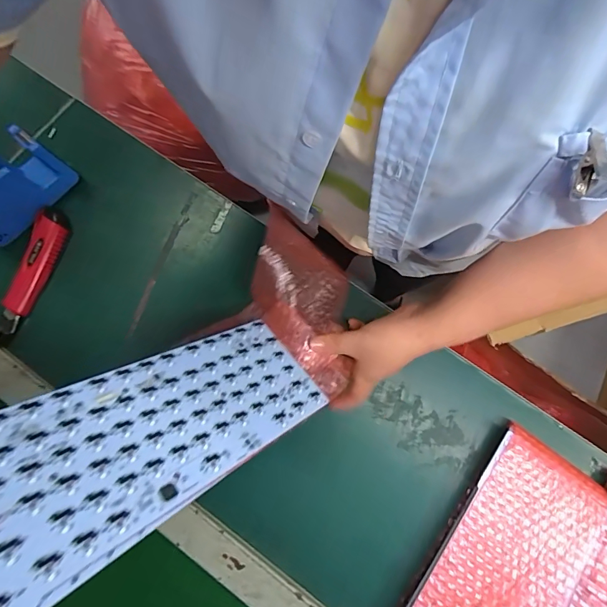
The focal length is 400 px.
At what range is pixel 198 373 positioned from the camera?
377mm

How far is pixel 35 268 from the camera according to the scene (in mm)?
521

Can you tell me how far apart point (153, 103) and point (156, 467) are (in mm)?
980

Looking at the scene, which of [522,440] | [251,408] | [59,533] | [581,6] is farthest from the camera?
[522,440]

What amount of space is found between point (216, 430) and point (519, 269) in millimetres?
289

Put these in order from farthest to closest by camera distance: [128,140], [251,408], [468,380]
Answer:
[128,140] → [468,380] → [251,408]

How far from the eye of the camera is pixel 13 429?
296 millimetres

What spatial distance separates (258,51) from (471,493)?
0.459 m

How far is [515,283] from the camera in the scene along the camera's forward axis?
32.2cm

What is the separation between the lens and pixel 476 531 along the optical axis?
40.5cm

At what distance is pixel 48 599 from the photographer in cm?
24.8

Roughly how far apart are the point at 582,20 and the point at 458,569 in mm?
459

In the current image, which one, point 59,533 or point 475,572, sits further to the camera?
point 475,572

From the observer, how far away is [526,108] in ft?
0.498

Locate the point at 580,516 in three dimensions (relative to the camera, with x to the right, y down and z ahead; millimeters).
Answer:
(288, 218, 400)

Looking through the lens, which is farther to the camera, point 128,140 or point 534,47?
point 128,140

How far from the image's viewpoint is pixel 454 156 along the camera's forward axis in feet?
0.610

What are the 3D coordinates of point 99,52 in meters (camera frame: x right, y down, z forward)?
(-0.509, -0.640, 1.014)

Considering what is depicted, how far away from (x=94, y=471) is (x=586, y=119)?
35.2 centimetres

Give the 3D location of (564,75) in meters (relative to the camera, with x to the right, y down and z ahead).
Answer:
(0.102, -0.089, 0.137)

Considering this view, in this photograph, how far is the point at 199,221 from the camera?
1.735ft

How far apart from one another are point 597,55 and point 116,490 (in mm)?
356

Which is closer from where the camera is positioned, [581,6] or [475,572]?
[581,6]
